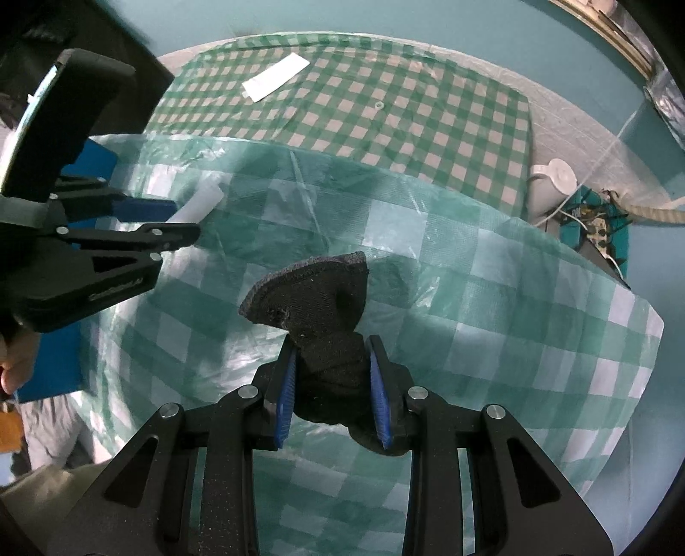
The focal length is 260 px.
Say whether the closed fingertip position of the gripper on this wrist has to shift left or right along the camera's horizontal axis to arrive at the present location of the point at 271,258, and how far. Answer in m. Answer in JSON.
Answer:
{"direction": "left", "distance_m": 0.040}

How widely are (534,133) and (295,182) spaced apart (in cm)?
83.2

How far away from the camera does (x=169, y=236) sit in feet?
0.468

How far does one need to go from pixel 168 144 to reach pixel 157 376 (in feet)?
0.707

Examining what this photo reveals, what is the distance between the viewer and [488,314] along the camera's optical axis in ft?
0.461

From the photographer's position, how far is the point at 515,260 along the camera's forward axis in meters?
0.139

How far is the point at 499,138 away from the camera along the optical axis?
0.453m

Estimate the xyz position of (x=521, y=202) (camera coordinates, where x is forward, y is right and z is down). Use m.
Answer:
(0.430, 0.395, -0.154)

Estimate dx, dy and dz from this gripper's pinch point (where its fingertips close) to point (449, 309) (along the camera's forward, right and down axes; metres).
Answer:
(0.016, 0.069, -0.017)

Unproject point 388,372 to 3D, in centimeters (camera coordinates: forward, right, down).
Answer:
(8.6, 2.0, 3.3)

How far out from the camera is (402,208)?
156mm

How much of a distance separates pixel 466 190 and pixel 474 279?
0.410 metres

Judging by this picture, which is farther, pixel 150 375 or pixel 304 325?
pixel 150 375

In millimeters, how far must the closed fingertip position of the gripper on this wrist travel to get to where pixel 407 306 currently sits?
52

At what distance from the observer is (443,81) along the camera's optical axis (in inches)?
19.12

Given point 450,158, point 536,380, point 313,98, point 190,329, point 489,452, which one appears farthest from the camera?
point 313,98

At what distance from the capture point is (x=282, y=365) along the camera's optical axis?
91 millimetres

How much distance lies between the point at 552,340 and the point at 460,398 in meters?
0.078

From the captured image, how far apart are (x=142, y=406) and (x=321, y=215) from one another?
237mm

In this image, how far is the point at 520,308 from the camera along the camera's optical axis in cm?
13.6

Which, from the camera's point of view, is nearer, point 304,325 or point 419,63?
point 304,325

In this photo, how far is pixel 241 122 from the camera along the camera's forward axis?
0.584 meters

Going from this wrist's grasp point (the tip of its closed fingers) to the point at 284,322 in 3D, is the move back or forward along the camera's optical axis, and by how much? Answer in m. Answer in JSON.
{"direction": "back", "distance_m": 0.019}

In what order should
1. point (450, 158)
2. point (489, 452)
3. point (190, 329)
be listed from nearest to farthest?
point (489, 452) < point (190, 329) < point (450, 158)

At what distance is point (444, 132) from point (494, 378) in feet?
1.793

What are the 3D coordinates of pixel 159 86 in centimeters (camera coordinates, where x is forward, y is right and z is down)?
(77.8, -79.3, -87.8)

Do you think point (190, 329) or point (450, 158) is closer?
point (190, 329)
